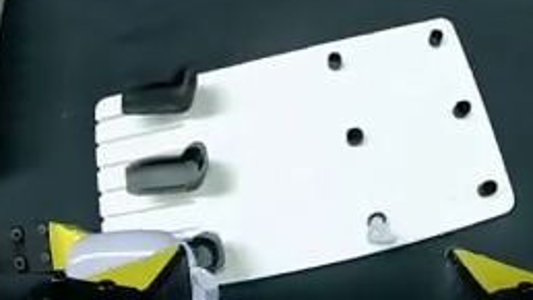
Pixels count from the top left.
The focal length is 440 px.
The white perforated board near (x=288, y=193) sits 29.4 cm from the camera.
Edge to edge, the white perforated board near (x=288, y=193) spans 15.5 cm.
